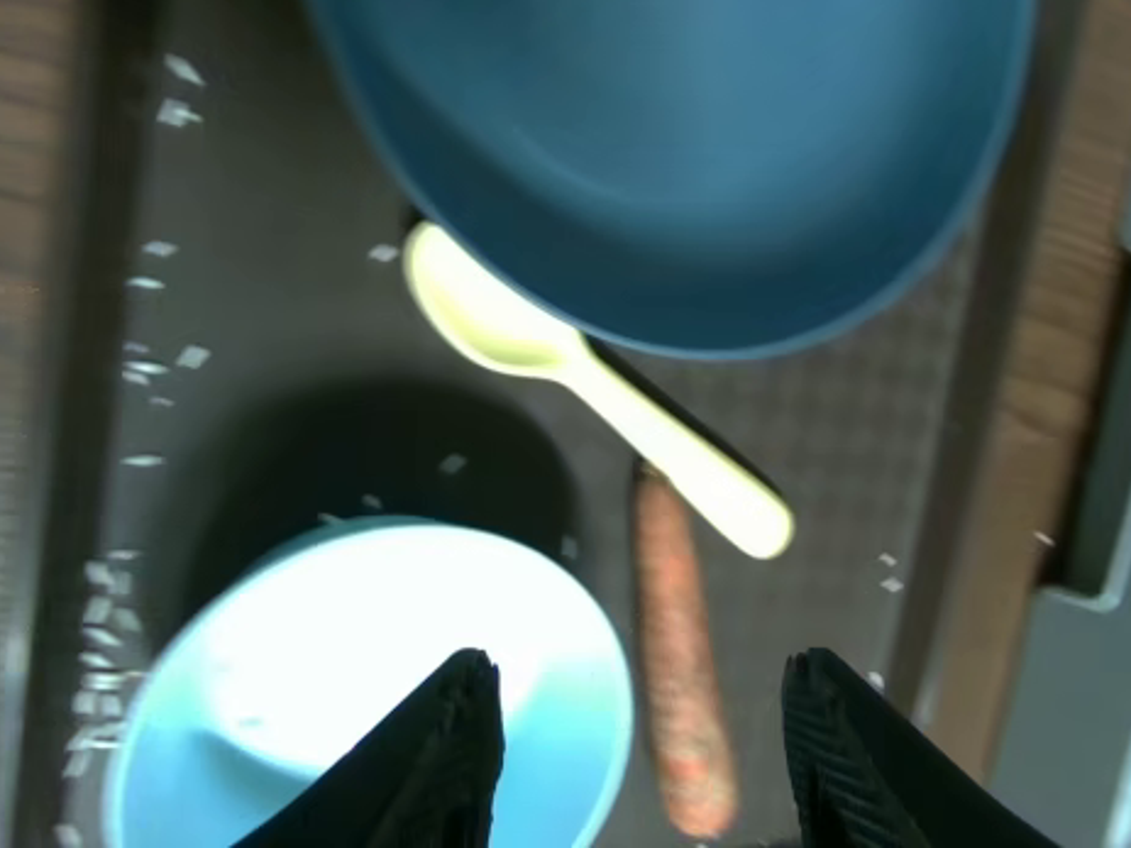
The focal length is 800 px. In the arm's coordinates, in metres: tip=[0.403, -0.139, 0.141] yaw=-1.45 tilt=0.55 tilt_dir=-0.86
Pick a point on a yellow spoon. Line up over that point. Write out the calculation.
Yellow spoon: pixel (501, 333)
Spot straight below the gripper: (399, 453)
Offset right in the picture ≈ 0.027 m
Offset up in the picture ≈ 0.034 m
Picture right, in the arm's axes = (cos(yaw), sin(yaw)) = (cos(-1.45), sin(-1.45)) = (0.121, -0.993)
Picture up, in the arm's axes = (-sin(yaw), cos(yaw)) = (0.993, 0.121)
Move = offset right * picture right + offset up * picture up = 0.027 * (0.121, -0.993) + 0.034 * (0.993, 0.121) = (0.037, -0.023) m
Target = tip + move = (0.403, -0.139) + (0.037, -0.023) = (0.440, -0.162) m
Distance to move = sqrt(0.037^2 + (-0.023)^2) = 0.044 m
Lined up before moving (within 0.02 m)? 0.044 >= 0.02, so no
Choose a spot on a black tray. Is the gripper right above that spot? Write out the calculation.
Black tray: pixel (301, 433)
Spot straight below the gripper: (399, 453)
Offset right in the picture ≈ -0.024 m
Offset up in the picture ≈ 0.008 m
Picture right, in the arm's axes = (cos(yaw), sin(yaw)) = (cos(-1.45), sin(-1.45)) = (0.121, -0.993)
Picture up, in the arm's axes = (-sin(yaw), cos(yaw)) = (0.993, 0.121)
Move = offset right * picture right + offset up * picture up = -0.024 * (0.121, -0.993) + 0.008 * (0.993, 0.121) = (0.005, 0.025) m
Target = tip + move = (0.403, -0.139) + (0.005, 0.025) = (0.408, -0.114) m
Distance to move = sqrt(0.005^2 + 0.025^2) = 0.025 m
Lined up (within 0.02 m)? 0.025 >= 0.02, so no
